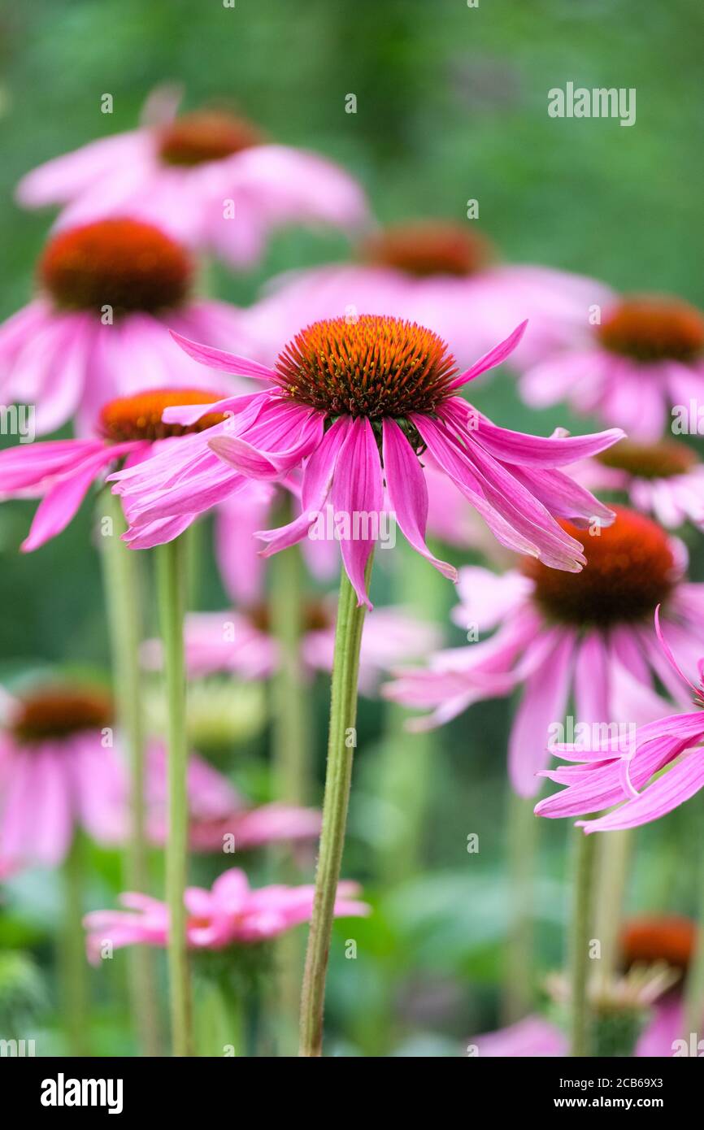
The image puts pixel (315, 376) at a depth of 38.1 centimeters.
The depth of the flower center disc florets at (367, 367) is 37.7 centimeters.
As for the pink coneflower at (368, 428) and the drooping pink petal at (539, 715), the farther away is the drooping pink petal.
